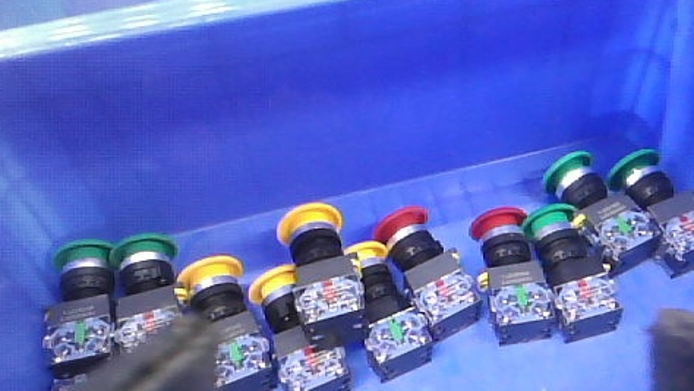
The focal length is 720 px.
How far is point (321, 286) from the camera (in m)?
0.384
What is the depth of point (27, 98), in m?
0.367
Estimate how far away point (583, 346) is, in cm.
42.1
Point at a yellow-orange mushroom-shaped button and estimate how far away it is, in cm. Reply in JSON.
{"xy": [309, 213], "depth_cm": 41.5}
